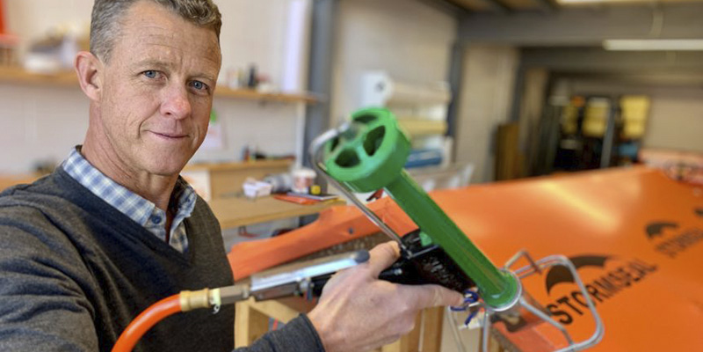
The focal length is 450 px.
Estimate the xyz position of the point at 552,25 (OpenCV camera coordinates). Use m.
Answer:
(2.22, -1.67, 5.00)

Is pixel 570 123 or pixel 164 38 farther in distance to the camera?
pixel 570 123

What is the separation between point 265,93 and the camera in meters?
2.81

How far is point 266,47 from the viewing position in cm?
290

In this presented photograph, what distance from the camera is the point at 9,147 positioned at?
1780mm

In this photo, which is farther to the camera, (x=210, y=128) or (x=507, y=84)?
(x=507, y=84)

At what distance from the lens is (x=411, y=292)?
0.55 meters

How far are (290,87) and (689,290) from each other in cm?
255

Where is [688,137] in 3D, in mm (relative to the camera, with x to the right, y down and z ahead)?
(6829, -775, 9156)

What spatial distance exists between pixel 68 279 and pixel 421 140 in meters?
4.73

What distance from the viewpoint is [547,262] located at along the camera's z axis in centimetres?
103

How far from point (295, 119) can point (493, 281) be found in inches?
114

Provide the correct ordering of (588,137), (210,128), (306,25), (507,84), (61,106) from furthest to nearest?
(588,137), (507,84), (306,25), (61,106), (210,128)

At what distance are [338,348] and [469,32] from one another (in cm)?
559

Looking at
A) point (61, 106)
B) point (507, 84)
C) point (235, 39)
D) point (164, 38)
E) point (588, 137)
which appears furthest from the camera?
point (588, 137)

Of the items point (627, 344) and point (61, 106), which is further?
point (61, 106)

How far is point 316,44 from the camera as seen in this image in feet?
11.3

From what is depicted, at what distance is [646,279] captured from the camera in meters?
1.27

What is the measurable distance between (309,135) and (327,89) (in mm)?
384

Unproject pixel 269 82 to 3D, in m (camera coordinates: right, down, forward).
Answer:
(-0.55, -0.63, 3.03)

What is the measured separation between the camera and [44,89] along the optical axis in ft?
6.21

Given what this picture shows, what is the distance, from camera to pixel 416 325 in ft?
2.61

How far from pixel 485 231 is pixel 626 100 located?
994cm
